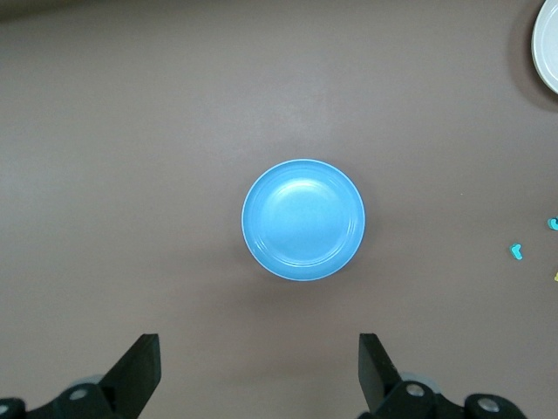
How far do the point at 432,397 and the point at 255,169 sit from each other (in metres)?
0.483

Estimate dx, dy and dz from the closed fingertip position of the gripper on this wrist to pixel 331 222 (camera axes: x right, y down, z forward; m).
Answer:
(0.093, -0.048, 0.396)

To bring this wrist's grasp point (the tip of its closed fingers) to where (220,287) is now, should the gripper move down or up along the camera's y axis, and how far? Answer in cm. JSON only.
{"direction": "down", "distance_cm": 6.6}

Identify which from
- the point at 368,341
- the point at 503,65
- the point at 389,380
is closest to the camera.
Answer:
the point at 389,380

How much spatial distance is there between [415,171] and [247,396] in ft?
1.614

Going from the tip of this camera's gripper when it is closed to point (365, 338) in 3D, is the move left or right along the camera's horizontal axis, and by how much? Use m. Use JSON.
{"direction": "right", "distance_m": 0.045}

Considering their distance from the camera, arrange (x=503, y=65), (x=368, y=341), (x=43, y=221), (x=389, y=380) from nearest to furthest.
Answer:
(x=389, y=380)
(x=368, y=341)
(x=503, y=65)
(x=43, y=221)

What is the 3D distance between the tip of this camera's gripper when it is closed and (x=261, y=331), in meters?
0.452

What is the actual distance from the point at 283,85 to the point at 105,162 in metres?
0.322

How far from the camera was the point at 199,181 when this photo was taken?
56.2 cm

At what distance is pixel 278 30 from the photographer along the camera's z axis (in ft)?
1.737

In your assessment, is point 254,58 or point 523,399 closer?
point 254,58

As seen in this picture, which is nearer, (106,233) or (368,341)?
(368,341)

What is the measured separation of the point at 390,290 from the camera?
1.893ft

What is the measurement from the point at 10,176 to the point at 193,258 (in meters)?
0.340

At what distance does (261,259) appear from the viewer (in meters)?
0.554

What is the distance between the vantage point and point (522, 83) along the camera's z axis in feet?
1.741

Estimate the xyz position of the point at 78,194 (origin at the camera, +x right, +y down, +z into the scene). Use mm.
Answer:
(-344, -32, 569)

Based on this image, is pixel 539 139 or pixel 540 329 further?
pixel 540 329

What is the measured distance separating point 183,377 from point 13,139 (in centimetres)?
50.2

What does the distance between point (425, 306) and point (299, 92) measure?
41.8 cm

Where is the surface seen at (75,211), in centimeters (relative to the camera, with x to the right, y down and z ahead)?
(-35.3, -0.3, 57.3)

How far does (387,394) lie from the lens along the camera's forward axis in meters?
0.111

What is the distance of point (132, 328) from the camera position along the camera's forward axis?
597 millimetres

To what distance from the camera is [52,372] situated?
0.610 metres

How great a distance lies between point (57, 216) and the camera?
0.575 metres

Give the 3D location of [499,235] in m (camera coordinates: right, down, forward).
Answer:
(0.364, 0.037, 0.562)
